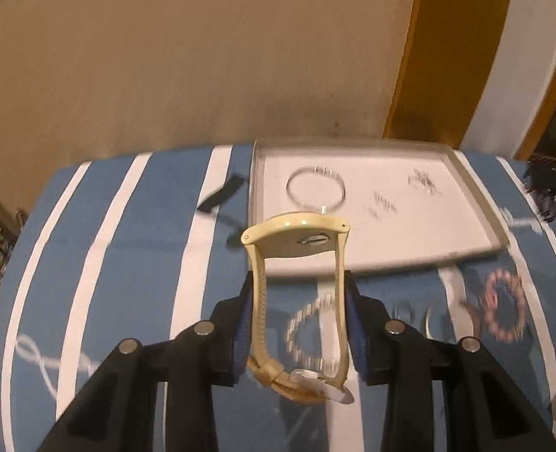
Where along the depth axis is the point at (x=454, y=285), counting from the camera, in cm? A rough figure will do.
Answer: around 22 centimetres
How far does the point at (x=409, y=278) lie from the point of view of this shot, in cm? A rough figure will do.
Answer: around 23 centimetres
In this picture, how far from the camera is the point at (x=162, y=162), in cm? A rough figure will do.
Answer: around 35 centimetres
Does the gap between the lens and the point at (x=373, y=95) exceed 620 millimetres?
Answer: no
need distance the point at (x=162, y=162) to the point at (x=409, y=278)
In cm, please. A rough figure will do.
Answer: around 36 centimetres
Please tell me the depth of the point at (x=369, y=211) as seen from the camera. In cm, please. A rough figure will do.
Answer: around 29 centimetres
